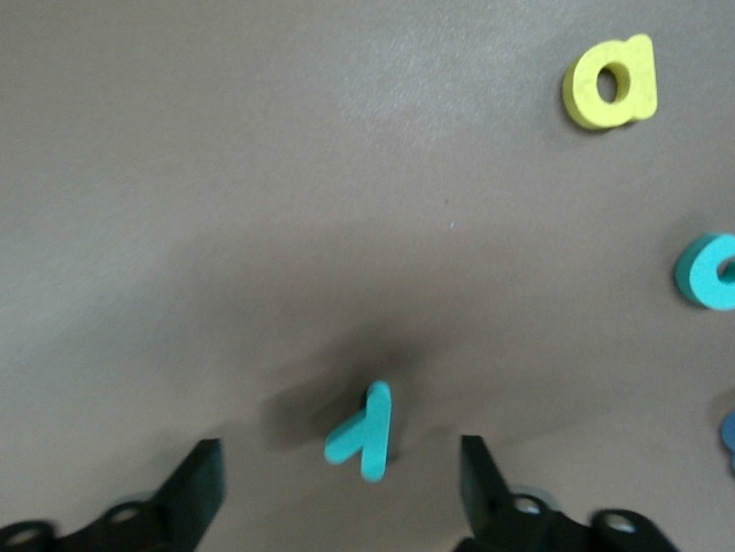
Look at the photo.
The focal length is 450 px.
For alignment with the yellow letter at pixel column 628, row 60, would you move the gripper left or right?
[A] right
[B] left
=> [A]
For alignment with the small teal scrap at pixel column 365, row 431, how should the TCP move sideways and vertically in the tool frame (mm)?
=> right 8 mm; up 10 mm
need the TCP aimed at the yellow letter at pixel column 628, row 60, camera frame up or down?
[A] down
[B] up
=> [B]
